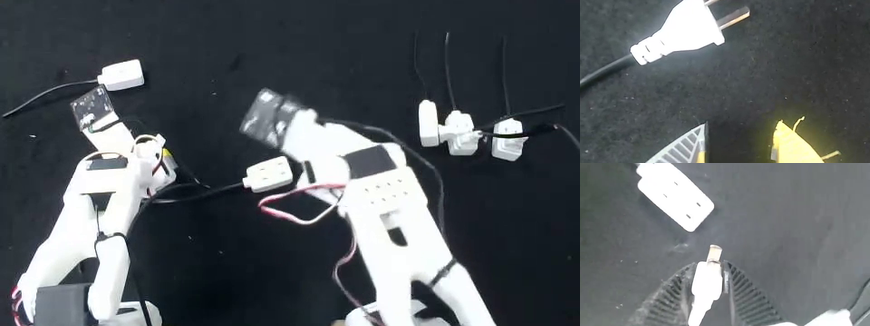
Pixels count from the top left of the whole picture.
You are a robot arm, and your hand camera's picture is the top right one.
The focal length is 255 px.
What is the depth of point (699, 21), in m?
0.106
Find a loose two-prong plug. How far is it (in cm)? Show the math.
Position in the image: (686, 24)
Edges: (672, 8), (708, 44)
Apparent size = √((708 − 672)² + (44 − 8)²) = 51 px
True size ≈ 2.1 cm
Depth = focal length × true size / apparent size = 255 × 2.1 / 51 = 10.5 cm
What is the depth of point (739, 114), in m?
0.131
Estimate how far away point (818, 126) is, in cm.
14.0
